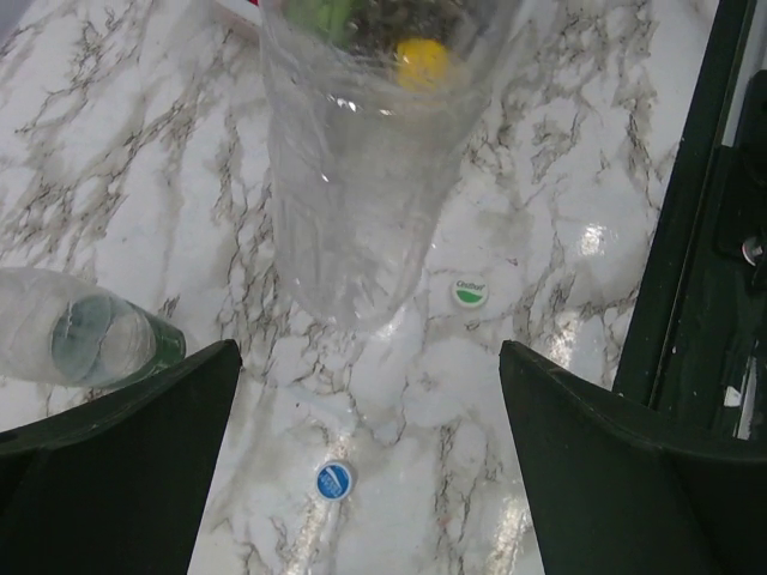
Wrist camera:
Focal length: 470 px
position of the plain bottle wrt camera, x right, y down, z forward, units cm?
(-16.3, 2.2, 25.6)

